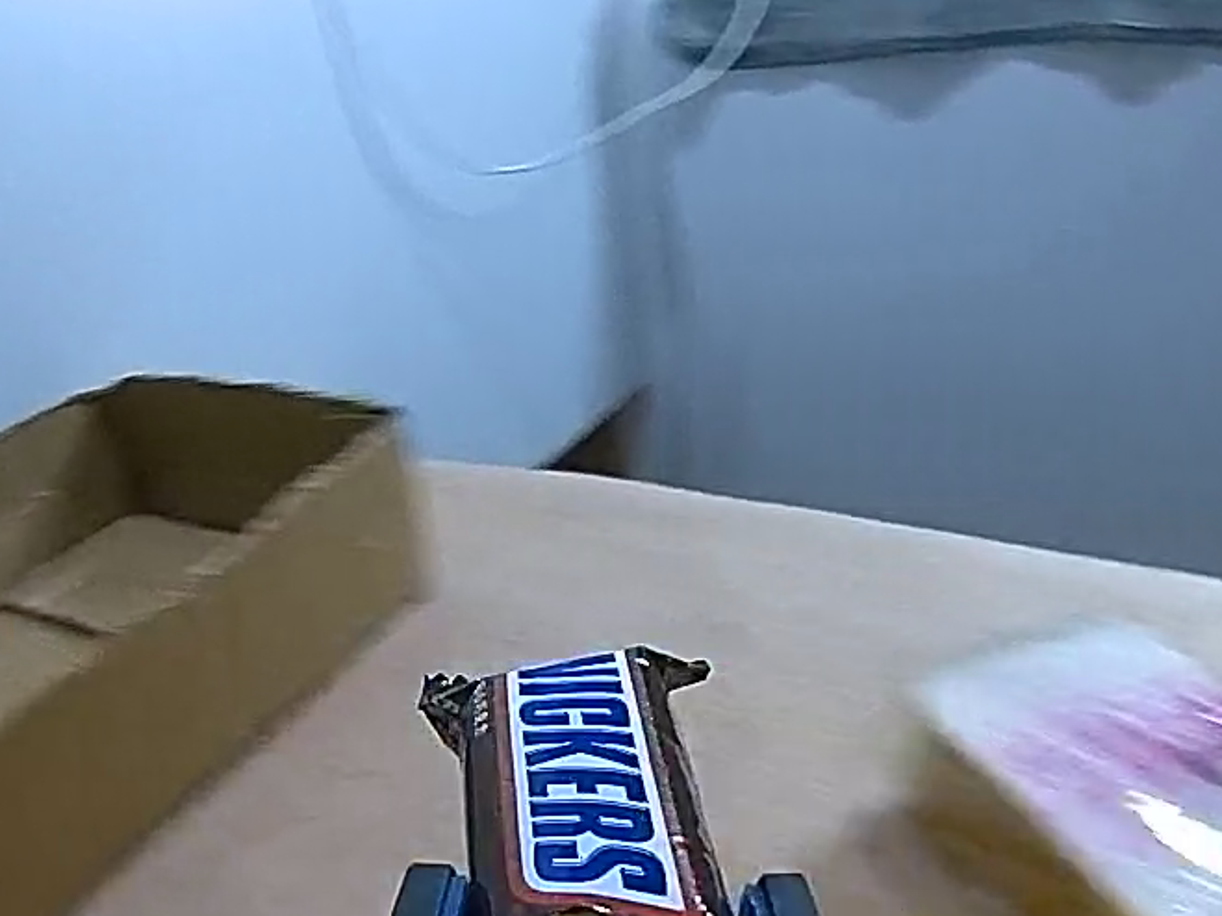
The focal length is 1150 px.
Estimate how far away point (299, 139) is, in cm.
52.3
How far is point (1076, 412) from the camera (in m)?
0.72
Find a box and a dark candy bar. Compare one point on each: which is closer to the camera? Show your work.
Box: pixel (177, 518), depth ~ 44.8 cm
Dark candy bar: pixel (599, 902), depth ~ 10.8 cm
Comparison: 10.8 < 44.8
Answer: dark candy bar
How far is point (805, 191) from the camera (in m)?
0.75
